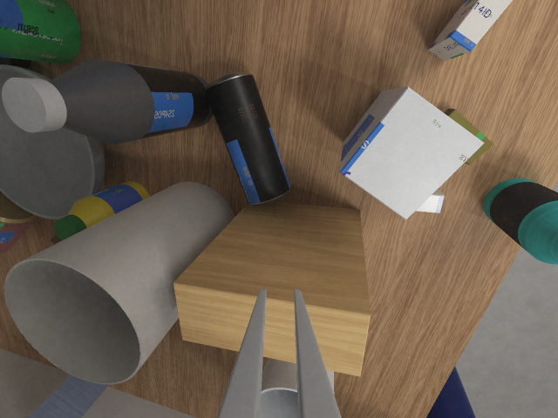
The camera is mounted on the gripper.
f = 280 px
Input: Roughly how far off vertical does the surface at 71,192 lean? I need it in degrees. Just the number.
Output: 54
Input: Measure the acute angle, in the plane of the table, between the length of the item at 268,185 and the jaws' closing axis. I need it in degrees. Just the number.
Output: 70
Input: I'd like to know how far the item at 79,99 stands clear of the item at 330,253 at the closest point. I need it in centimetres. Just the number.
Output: 10.8
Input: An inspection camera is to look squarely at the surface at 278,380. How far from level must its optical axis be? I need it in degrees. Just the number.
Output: 3
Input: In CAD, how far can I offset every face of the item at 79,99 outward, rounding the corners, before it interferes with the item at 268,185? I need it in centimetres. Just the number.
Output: 0.6
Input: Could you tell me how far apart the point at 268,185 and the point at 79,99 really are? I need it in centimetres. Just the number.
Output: 17.1
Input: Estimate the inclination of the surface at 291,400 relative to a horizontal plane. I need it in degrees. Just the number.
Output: 87
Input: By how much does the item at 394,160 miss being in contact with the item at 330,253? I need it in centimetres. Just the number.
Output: 5.1
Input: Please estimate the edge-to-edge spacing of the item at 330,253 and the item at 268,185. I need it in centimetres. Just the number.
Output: 0.7
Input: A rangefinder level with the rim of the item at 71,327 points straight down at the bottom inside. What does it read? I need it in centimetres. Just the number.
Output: 19.4
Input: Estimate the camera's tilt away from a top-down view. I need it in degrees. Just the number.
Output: 25
